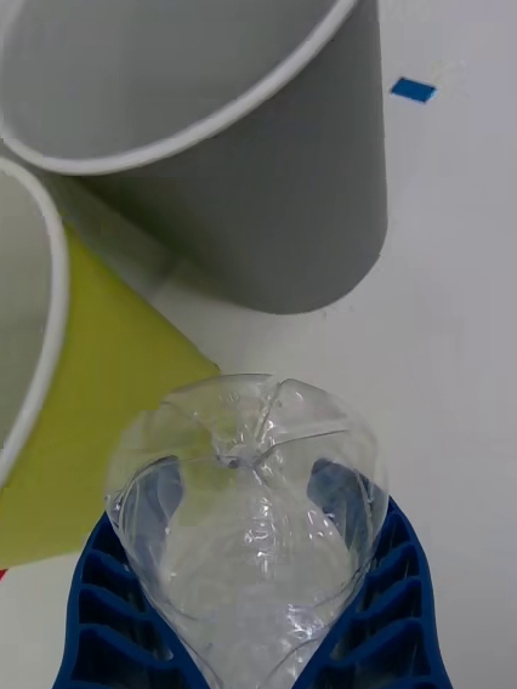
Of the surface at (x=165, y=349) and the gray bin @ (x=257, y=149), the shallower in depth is the gray bin @ (x=257, y=149).
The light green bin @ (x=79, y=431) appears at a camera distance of 19.6 centimetres.
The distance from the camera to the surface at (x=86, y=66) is 29.3 centimetres.
